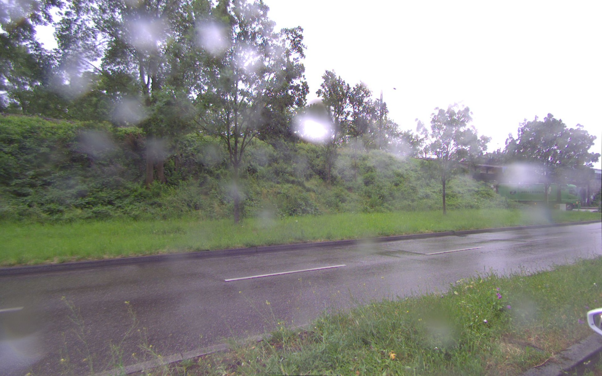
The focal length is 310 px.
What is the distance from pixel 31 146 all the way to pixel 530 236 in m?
24.7

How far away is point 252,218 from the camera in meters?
15.4

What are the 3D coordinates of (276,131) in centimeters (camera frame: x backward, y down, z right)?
(-1224, -223, -108)

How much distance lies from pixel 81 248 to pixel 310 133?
55.0m

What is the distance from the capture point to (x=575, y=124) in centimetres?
2600

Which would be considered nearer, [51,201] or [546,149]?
[51,201]

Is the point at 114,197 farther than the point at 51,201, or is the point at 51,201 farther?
the point at 114,197

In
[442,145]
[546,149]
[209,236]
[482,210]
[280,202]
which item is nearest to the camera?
[209,236]

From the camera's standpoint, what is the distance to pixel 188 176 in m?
18.5

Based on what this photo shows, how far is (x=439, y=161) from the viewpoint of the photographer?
907 inches

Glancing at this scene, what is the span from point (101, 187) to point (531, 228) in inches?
978

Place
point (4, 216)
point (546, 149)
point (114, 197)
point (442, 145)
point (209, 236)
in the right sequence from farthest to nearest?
point (546, 149) → point (442, 145) → point (114, 197) → point (4, 216) → point (209, 236)

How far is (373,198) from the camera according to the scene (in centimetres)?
2217

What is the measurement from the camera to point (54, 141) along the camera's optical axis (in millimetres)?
17552

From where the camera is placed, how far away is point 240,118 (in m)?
13.1

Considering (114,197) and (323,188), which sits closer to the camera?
(114,197)

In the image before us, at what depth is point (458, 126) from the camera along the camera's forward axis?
20896 mm

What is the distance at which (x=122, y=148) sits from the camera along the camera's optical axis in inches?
756

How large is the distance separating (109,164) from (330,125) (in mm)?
14527

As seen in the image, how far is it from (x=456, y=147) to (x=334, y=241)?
12.3 m

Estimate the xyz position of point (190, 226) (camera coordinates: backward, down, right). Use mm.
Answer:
(-12433, 1392, -4561)

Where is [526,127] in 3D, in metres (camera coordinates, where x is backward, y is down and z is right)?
(-28.55, -5.55, 20.66)

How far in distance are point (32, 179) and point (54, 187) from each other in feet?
3.95
